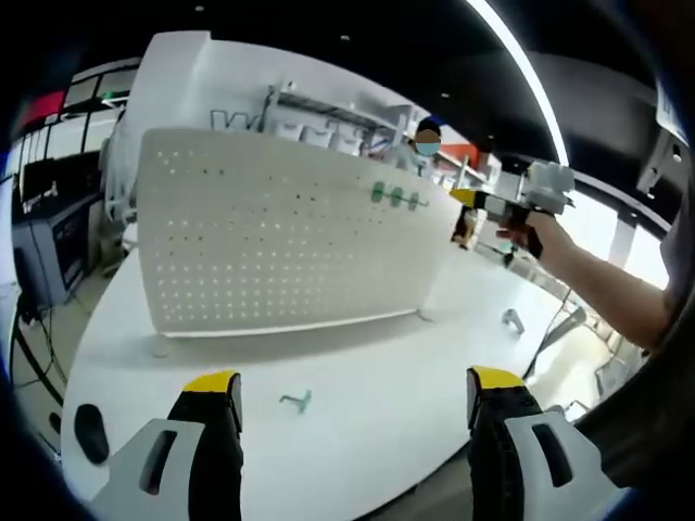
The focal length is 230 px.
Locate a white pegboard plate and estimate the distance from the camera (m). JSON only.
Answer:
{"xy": [272, 240], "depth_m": 0.368}

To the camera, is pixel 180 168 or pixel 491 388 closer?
pixel 491 388

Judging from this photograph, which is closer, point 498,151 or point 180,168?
point 180,168

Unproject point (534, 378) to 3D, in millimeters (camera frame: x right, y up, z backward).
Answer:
(555, -341, -468)

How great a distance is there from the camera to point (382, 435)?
0.940ft

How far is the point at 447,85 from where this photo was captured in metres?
2.12

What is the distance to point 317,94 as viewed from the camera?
226.6cm

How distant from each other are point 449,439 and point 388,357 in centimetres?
22.4

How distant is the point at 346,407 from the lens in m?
0.33

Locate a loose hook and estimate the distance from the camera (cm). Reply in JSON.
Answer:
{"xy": [295, 402], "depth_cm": 31.5}

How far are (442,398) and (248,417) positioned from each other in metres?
0.35

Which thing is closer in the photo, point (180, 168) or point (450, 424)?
point (180, 168)

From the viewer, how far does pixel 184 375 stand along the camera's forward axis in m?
0.28

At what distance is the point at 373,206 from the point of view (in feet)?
1.44

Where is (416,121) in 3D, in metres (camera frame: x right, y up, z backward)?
(0.870, 1.928, -2.561)

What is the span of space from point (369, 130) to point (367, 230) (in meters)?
2.94

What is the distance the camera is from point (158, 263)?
277 millimetres

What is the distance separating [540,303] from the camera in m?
1.06

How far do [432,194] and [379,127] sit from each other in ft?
8.72

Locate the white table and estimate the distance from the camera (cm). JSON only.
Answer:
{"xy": [391, 435], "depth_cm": 28.7}
